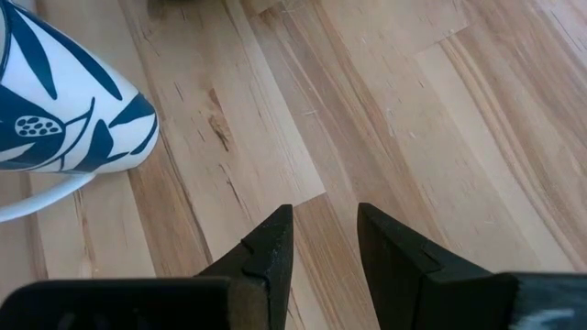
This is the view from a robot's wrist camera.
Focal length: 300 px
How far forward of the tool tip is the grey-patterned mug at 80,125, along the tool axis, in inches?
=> Approximately 2.3 in.
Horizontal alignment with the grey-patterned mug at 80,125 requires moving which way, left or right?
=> Left.
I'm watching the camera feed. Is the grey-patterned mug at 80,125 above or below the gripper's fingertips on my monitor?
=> Above.
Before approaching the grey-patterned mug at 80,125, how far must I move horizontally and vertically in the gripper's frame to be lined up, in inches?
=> 5.0 in to the left; 0.8 in up.
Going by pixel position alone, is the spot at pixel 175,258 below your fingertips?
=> Yes.
